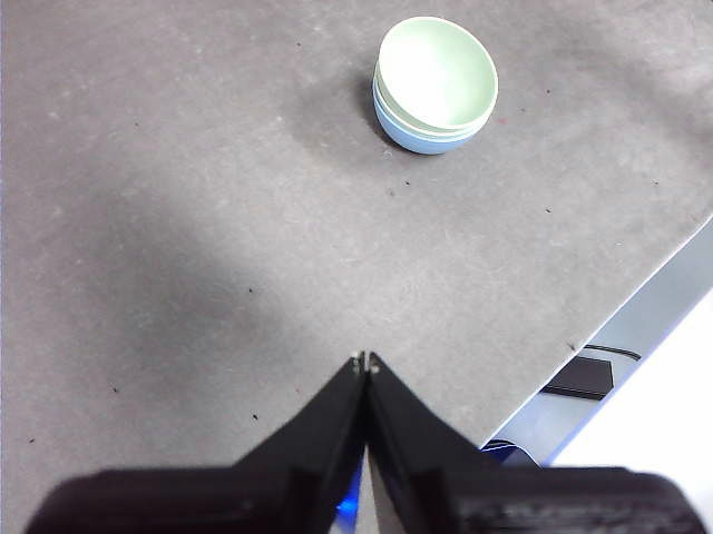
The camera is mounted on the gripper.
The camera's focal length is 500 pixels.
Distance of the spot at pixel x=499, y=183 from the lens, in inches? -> 23.6 inches
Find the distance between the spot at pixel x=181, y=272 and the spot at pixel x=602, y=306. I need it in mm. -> 440 millimetres
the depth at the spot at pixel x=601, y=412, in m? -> 0.494 metres
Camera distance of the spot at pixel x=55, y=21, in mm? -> 622 millimetres
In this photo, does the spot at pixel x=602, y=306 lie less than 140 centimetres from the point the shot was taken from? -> Yes
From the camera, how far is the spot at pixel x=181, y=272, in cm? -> 50.3 centimetres
